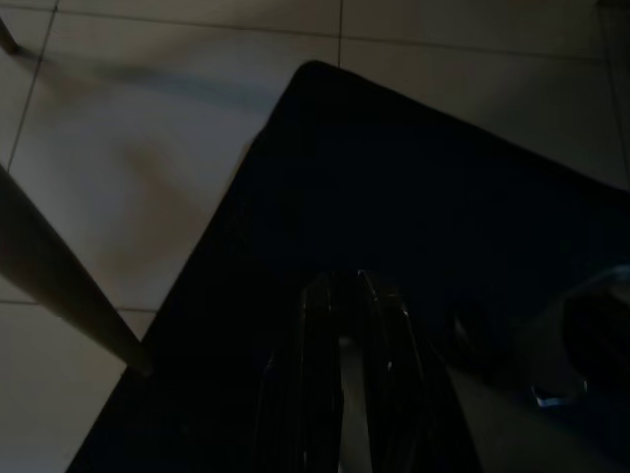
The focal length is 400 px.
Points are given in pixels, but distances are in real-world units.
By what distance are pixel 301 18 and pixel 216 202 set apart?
17.76 inches

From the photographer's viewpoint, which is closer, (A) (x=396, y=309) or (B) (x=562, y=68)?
(A) (x=396, y=309)

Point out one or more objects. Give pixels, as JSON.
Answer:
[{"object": "dark mat", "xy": [416, 198]}]

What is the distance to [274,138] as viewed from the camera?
0.74m

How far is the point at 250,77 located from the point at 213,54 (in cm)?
9.3

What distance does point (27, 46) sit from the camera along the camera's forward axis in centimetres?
76.3

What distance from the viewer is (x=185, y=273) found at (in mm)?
646

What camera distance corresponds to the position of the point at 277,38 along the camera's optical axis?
82.8 centimetres

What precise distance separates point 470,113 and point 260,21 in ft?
1.57

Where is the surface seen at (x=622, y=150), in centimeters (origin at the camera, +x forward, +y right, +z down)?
(83.7, 65.3, -18.3)

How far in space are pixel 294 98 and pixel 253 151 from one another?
0.465 feet

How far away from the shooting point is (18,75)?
29.16 inches

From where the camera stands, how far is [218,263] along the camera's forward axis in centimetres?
65.5

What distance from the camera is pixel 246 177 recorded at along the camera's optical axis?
0.71 m

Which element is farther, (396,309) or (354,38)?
(354,38)

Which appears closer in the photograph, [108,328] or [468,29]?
[108,328]

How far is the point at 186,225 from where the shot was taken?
68.4 centimetres

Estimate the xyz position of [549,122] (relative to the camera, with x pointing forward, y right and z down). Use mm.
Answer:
(840, 499, -243)
